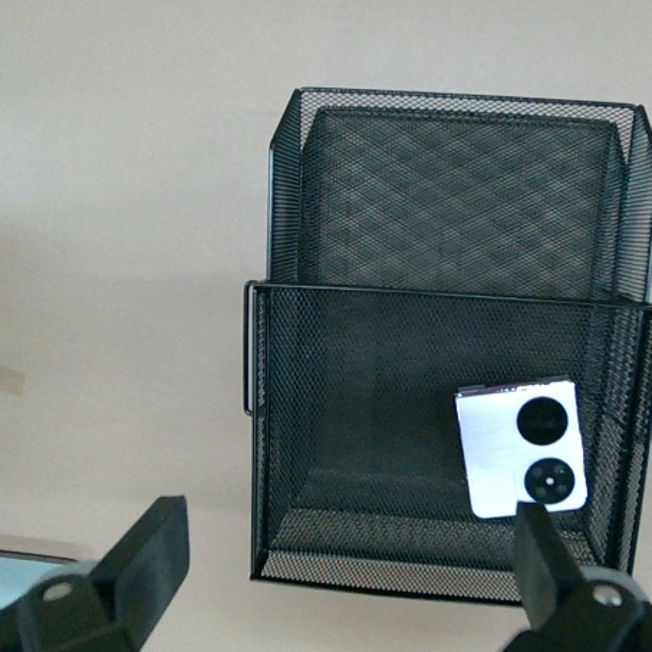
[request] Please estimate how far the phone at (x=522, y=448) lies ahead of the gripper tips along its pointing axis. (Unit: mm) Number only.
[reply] 183
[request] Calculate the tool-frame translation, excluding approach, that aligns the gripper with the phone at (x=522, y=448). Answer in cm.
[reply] 9.4 right, 5.0 down
